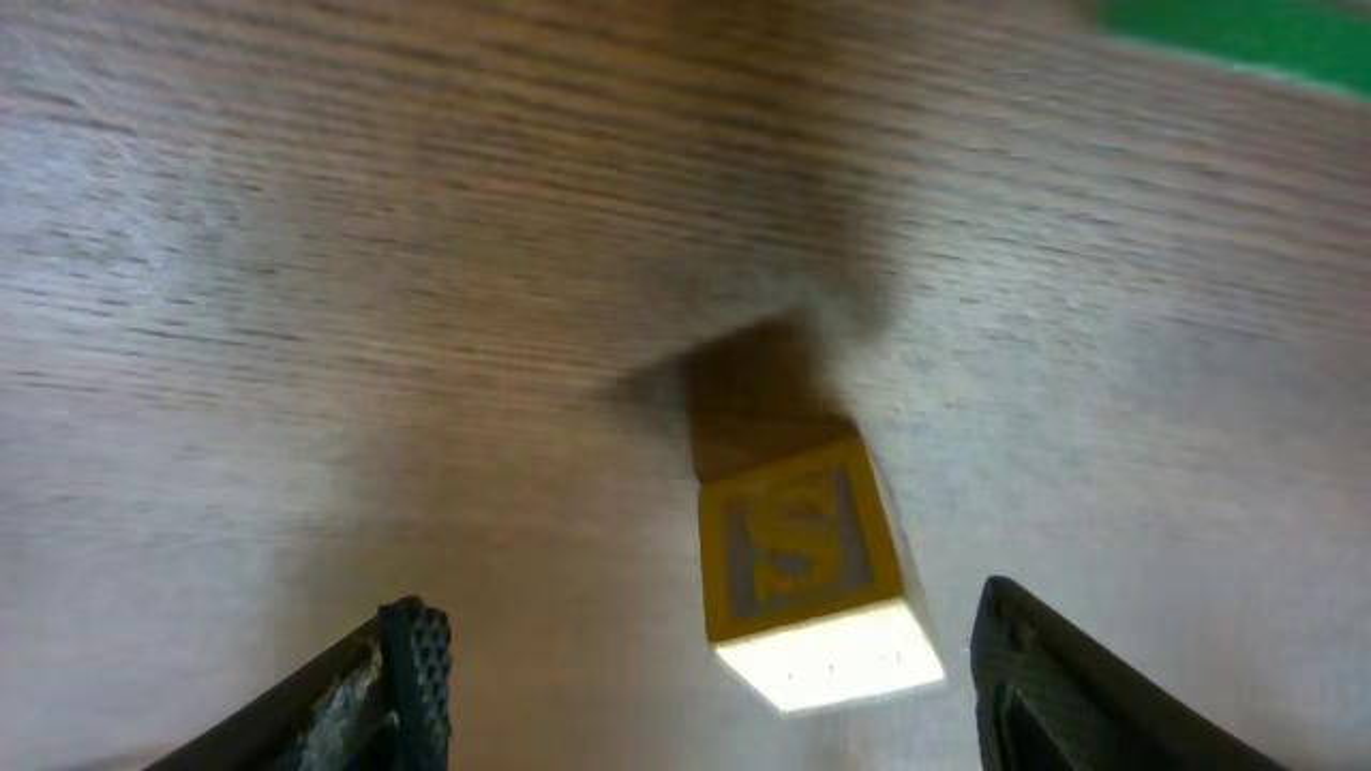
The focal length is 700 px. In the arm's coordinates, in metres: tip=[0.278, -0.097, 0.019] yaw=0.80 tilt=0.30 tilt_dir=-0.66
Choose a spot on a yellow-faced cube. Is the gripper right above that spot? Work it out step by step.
Yellow-faced cube: at (810, 622)
Spot straight below the gripper: (675, 462)
Offset right in the picture ≈ 0.018 m
Offset up in the picture ≈ 0.000 m
Picture right, in the arm's axes = (cos(yaw), sin(yaw)) = (cos(0.80), sin(0.80)) = (0.697, 0.717)
Picture up, in the arm's axes = (-sin(yaw), cos(yaw)) = (-0.717, 0.697)
Move = offset right · picture right + offset up · picture up = 0.018 · (0.697, 0.717) + 0.000 · (-0.717, 0.697) = (0.013, 0.013) m
Target = tip + move = (0.278, -0.097) + (0.013, 0.013) = (0.291, -0.084) m
Length of the move = √(0.013² + 0.013²) = 0.018 m
Lined up (within 0.02 m)? 0.018 < 0.02, so yes
